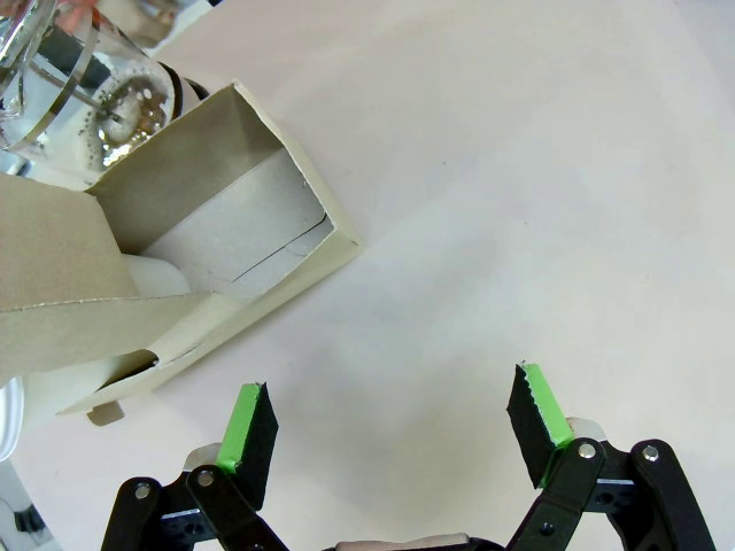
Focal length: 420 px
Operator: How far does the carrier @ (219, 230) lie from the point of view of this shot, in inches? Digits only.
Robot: 10.2
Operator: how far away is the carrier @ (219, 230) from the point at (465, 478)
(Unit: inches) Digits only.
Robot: 8.7
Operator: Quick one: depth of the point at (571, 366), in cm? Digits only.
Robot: 22.4
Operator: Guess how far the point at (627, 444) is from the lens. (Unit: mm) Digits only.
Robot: 215
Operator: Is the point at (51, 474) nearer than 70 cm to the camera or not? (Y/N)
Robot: Y
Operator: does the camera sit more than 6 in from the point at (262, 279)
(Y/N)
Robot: Y
